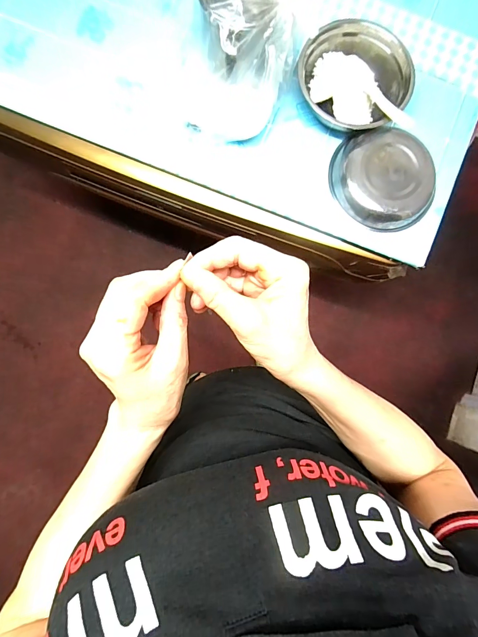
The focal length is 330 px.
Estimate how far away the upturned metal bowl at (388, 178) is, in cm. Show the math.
Edge pixels: (328, 178), (435, 178)
True size ≈ 18.3 cm
Apparent size = 435 - 328 = 107 px
Distance = focal length * true size / apparent size = 330 * 18.3 / 107 = 56.4 cm
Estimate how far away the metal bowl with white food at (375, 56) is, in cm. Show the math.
Edge pixels: (297, 75), (415, 75)
True size ≈ 19.6 cm
Apparent size = 415 - 297 = 118 px
Distance = focal length * true size / apparent size = 330 * 19.6 / 118 = 54.8 cm
